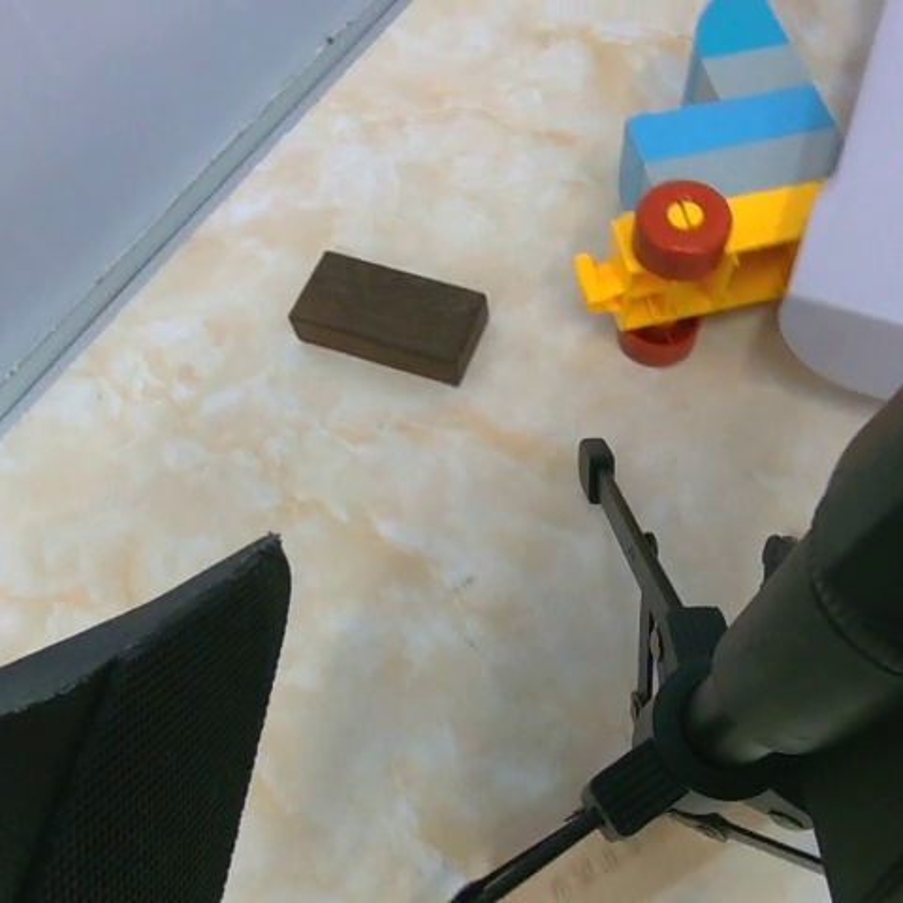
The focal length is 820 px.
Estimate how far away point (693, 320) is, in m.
0.265
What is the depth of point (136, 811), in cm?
8.9
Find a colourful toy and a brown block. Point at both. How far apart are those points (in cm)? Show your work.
Colourful toy: at (730, 158), depth ≈ 24.8 cm
Brown block: at (403, 320), depth ≈ 26.4 cm
Gap in the image plane ≈ 11.3 cm
Depth gap = 26.4 − 24.8 = 1.6 cm
Total distance = √(gap in the image plane² + depth gap²) = √(11.3² + 1.6²) = 11.4 cm
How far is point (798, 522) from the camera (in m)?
0.246
